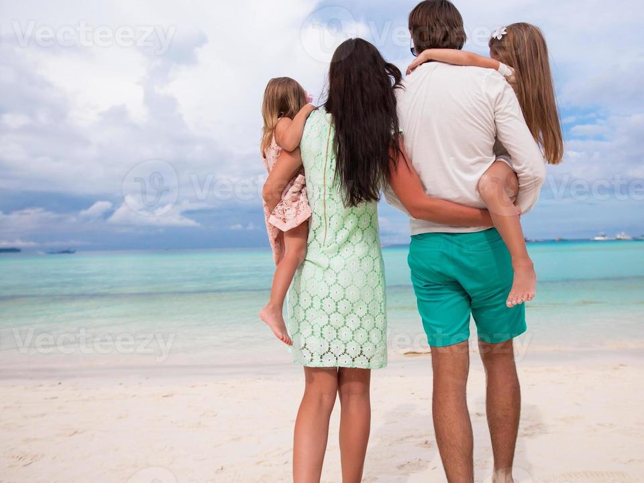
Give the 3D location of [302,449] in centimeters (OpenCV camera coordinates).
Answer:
(-8, 93, 240)

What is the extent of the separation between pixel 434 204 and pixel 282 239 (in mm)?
762

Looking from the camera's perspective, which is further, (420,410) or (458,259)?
(420,410)

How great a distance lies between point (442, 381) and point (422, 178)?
3.03ft

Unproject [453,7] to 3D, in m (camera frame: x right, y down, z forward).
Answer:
(0.62, -1.11, 2.30)

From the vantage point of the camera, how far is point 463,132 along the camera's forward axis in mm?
2156

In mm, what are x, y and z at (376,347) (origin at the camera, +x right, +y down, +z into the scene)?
(257, 484, 2388)

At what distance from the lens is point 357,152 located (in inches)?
85.2

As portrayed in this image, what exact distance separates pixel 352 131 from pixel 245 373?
5.39 m

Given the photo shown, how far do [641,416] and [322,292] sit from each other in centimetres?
337

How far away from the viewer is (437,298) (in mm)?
2325

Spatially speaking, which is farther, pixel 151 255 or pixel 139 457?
pixel 151 255

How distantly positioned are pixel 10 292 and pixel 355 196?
61.9 ft

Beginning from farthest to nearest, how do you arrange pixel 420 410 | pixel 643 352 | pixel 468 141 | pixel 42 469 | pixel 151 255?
pixel 151 255 → pixel 643 352 → pixel 420 410 → pixel 42 469 → pixel 468 141

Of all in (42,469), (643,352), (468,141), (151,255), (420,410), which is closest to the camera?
(468,141)

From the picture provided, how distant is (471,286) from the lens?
88.8 inches

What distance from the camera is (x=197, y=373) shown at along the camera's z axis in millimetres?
7082

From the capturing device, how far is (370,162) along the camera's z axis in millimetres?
2169

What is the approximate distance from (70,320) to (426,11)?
13236mm

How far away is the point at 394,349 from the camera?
25.9 ft

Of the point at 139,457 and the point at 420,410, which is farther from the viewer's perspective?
the point at 420,410

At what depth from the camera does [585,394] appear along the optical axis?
15.8 ft

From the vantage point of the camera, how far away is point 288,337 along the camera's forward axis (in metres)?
2.39
